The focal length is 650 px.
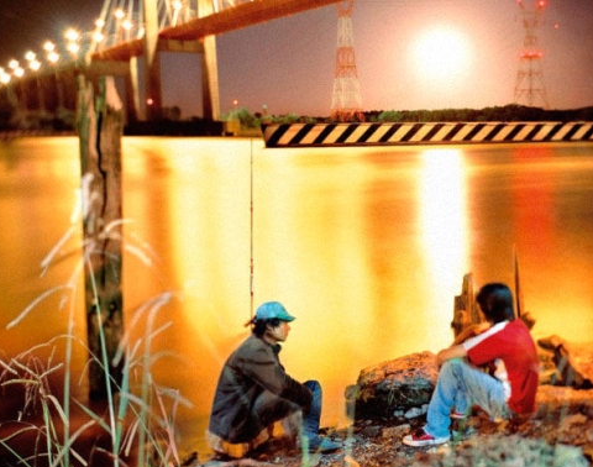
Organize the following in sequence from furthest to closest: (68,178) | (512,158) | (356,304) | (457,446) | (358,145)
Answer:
(68,178), (512,158), (356,304), (358,145), (457,446)

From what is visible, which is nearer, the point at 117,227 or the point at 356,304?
the point at 117,227

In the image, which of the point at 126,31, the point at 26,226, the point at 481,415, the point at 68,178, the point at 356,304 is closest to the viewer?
the point at 481,415

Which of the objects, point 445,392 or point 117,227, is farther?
point 117,227

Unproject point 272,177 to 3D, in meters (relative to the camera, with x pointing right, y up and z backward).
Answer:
(-0.29, 0.69, -7.85)

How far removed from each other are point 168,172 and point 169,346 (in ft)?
20.7

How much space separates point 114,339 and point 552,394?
8.79 feet

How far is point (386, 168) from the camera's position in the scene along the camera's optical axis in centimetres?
887

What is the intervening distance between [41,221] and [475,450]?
13.3m

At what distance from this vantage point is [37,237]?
40.8 ft

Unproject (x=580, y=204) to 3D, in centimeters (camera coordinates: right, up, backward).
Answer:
(323, 33, -714)

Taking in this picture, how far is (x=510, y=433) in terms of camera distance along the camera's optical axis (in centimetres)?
242

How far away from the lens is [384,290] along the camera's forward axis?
6309mm

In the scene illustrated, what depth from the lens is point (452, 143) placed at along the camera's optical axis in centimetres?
425

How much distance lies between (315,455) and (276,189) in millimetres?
6055

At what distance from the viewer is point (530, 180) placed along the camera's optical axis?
313 inches

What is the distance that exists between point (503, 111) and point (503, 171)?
382 cm

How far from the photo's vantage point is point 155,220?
10.6 m

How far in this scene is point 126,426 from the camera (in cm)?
392

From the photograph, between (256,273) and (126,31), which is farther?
(126,31)

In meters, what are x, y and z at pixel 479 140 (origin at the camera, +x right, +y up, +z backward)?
(1.22, 0.62, -4.21)

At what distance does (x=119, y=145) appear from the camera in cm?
388

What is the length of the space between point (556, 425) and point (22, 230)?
1257 centimetres
